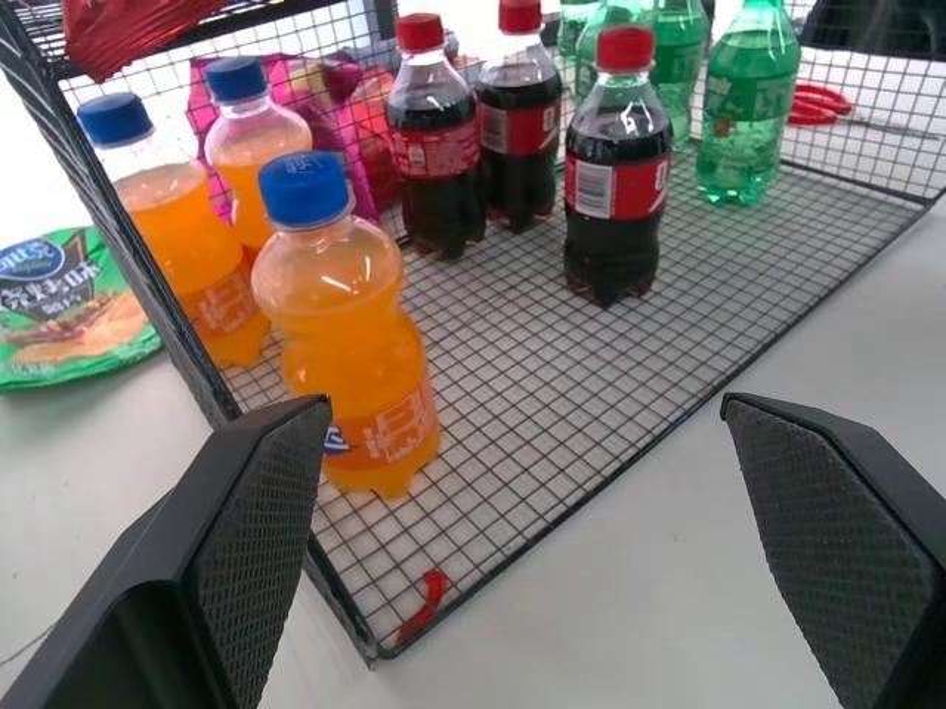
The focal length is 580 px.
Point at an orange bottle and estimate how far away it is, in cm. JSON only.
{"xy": [330, 272], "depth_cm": 20.4}
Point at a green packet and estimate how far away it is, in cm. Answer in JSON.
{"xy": [74, 321], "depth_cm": 40.4}
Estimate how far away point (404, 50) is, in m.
0.343
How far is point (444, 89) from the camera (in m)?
0.354
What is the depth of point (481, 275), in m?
0.414
